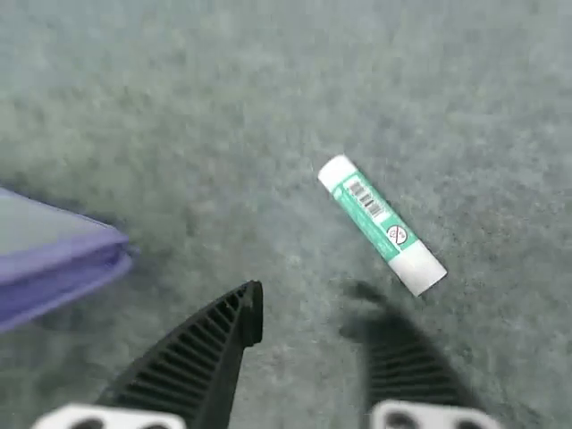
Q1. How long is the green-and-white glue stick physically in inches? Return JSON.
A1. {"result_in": 3.3}

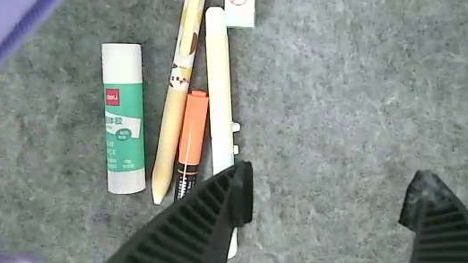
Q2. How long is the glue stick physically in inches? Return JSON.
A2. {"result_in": 3.2}

